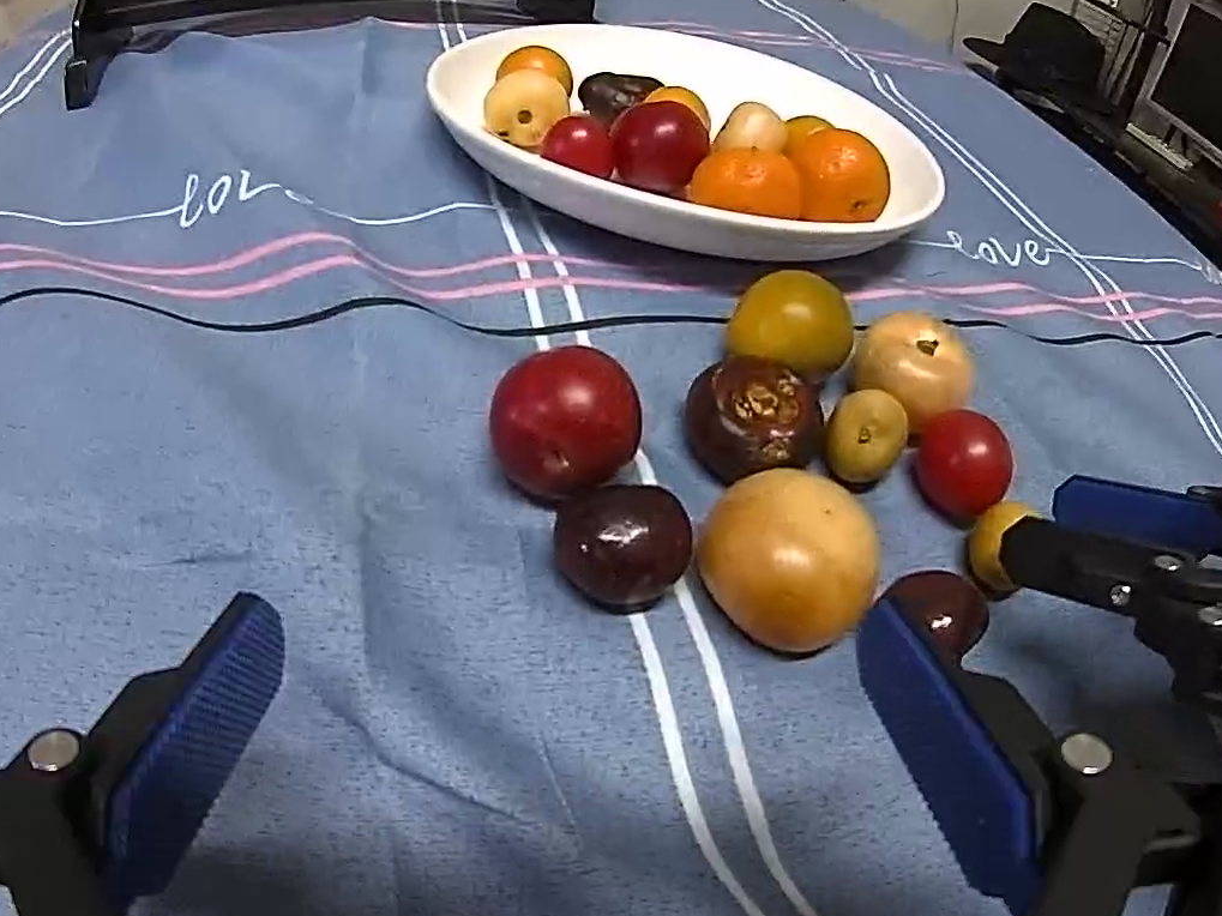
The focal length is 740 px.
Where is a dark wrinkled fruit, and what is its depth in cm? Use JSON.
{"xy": [624, 541], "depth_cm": 16.3}
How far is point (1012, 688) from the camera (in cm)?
7.8
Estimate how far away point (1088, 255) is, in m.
0.347
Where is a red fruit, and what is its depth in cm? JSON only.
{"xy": [564, 422], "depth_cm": 17.7}
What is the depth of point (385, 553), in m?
0.168
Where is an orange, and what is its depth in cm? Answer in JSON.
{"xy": [736, 179], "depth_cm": 26.5}
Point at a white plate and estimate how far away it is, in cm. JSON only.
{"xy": [730, 76], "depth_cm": 41.5}
